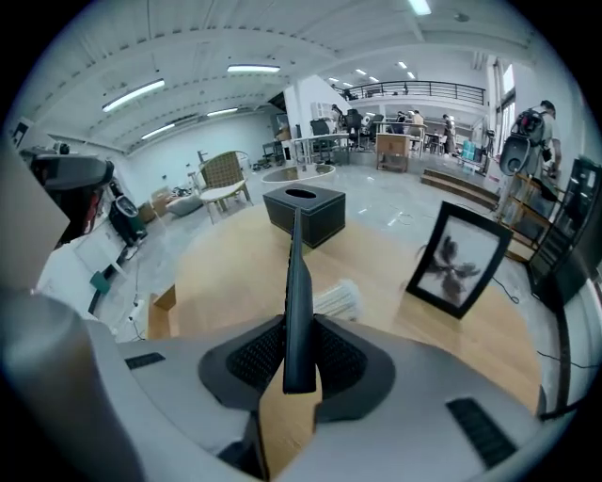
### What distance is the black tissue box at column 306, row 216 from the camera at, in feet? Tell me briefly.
0.9 feet or so.

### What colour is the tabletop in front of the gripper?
The tabletop is a light wood brown.

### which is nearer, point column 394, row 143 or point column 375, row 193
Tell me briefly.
I'd say point column 375, row 193.

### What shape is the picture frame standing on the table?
The picture frame is rectangular.

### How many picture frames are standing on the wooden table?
One

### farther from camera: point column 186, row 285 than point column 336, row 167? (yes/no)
no

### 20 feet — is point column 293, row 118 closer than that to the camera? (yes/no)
yes

